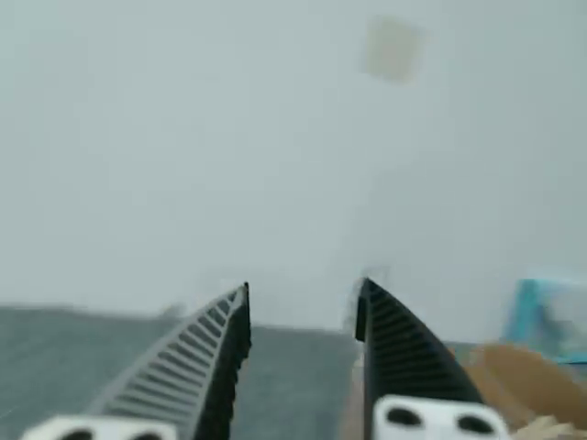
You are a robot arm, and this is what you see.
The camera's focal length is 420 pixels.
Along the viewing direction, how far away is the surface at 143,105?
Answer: about 38.4 centimeters
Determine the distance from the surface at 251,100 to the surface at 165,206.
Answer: about 14.8 centimeters
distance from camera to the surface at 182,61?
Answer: about 36.8 centimeters
